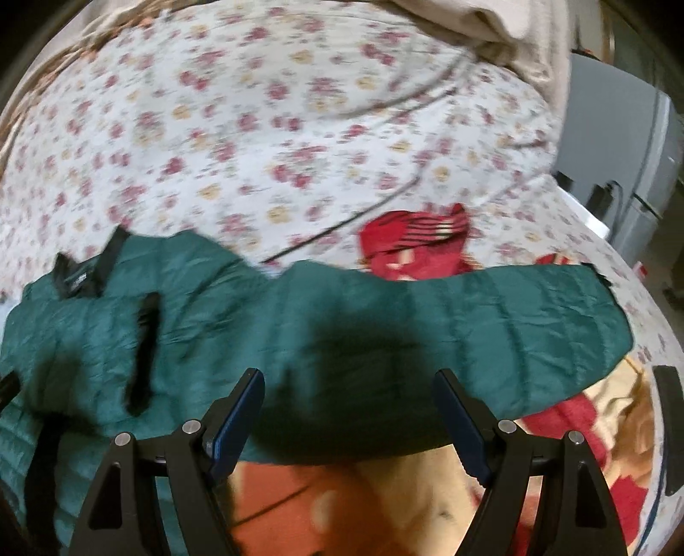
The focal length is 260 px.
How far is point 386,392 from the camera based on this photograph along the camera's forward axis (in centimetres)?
16.7

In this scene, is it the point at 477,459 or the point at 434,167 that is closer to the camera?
the point at 477,459

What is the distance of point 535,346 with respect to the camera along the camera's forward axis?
0.156 m

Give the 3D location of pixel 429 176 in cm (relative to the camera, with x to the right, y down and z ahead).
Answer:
(11.2, -16.6, 30.7)

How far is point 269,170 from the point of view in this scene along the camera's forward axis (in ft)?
0.963

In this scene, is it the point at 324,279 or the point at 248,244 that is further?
the point at 248,244

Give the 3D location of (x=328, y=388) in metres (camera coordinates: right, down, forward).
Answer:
(-0.010, 0.054, 0.161)

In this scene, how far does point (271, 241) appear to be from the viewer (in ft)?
0.990

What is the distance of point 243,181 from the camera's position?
0.289 m

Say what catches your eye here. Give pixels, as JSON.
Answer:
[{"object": "grey cabinet", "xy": [620, 140]}]

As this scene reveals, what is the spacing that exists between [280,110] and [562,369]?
0.417 m

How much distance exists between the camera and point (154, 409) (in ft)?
0.531

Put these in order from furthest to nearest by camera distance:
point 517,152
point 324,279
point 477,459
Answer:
point 517,152 > point 324,279 > point 477,459

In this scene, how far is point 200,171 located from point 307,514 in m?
0.390

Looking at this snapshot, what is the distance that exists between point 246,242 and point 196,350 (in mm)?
168

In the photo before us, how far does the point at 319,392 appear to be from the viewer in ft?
0.519

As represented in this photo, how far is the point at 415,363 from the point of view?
18.1cm

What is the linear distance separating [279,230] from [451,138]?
0.271 m
